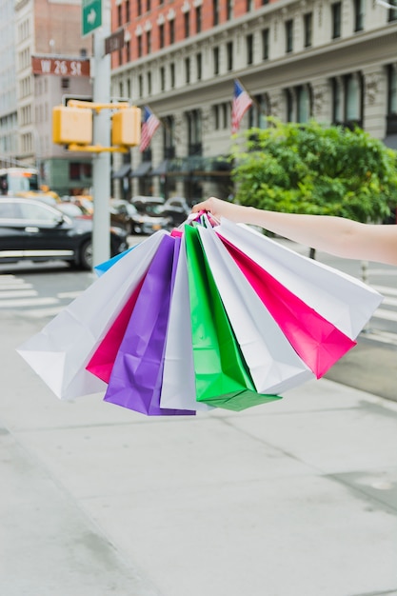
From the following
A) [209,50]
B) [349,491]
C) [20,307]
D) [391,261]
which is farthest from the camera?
[209,50]

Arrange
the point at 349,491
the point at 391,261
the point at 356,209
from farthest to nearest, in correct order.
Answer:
the point at 356,209 > the point at 349,491 > the point at 391,261

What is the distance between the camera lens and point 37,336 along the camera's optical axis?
3088 mm

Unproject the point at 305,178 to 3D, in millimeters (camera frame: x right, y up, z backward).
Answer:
(1401, 1570, -11195)

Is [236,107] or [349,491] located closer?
[349,491]

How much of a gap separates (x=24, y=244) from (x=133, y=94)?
4896 cm

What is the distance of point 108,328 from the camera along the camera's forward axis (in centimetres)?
300

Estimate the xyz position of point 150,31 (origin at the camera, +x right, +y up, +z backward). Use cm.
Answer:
(-348, 1943, -6222)

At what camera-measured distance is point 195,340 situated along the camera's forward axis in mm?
2746

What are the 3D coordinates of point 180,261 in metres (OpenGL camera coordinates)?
(-0.06, 0.12, -2.85)

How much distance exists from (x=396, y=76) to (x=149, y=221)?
1309cm

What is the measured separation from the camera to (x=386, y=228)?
8.29 feet

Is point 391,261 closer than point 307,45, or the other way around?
point 391,261

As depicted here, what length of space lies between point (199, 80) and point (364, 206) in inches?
1820

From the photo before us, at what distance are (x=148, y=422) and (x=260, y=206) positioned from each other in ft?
15.6

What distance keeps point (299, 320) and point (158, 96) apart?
60.1 metres

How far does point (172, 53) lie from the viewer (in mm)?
58719

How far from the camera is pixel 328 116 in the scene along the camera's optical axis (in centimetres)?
4275

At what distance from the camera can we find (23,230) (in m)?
20.3

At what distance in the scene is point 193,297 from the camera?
2.79 meters

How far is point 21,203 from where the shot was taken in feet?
67.8

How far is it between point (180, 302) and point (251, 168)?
28.4 feet

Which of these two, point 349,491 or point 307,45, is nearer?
point 349,491
